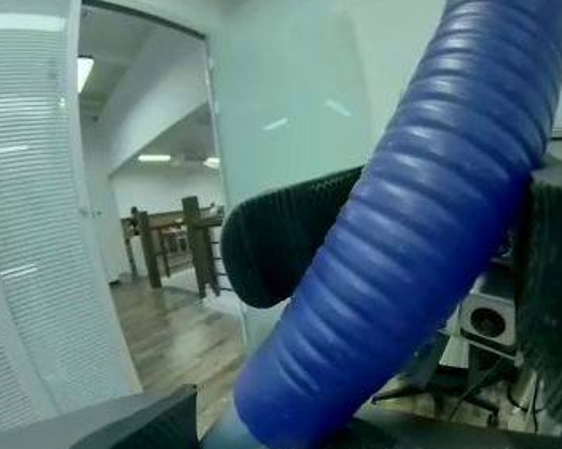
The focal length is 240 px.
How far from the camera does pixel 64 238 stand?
81.7cm

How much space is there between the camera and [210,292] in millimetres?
2995

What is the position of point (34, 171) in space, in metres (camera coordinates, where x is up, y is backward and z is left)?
(0.286, -0.725, 1.031)

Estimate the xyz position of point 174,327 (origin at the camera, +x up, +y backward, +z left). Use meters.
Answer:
(-1.122, -2.315, 1.168)

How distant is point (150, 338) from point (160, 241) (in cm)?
258.3

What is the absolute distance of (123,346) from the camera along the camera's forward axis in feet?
3.20

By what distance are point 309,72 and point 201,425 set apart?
210.1cm

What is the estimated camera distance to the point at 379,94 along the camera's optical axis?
137.6cm

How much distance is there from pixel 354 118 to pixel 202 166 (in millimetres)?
4600

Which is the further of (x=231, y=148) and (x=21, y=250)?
(x=231, y=148)

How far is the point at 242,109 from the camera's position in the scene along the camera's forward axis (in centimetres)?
158.2

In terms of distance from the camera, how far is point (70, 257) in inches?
32.70

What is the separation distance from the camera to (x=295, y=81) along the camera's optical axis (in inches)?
54.08

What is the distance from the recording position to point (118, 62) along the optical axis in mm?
2959

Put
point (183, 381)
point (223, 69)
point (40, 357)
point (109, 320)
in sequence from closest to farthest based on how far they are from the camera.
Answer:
point (40, 357) → point (109, 320) → point (183, 381) → point (223, 69)

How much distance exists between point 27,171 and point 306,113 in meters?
1.42

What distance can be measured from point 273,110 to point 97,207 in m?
4.12

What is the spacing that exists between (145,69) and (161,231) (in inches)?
109.66

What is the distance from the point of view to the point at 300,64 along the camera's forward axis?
1.34 meters

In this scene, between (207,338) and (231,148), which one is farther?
(207,338)

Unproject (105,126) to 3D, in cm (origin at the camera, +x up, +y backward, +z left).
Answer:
(201.2, -380.3, 320.5)

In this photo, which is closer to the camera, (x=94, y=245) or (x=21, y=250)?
(x=21, y=250)

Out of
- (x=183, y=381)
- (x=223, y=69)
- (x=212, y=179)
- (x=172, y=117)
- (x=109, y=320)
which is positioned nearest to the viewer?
(x=109, y=320)
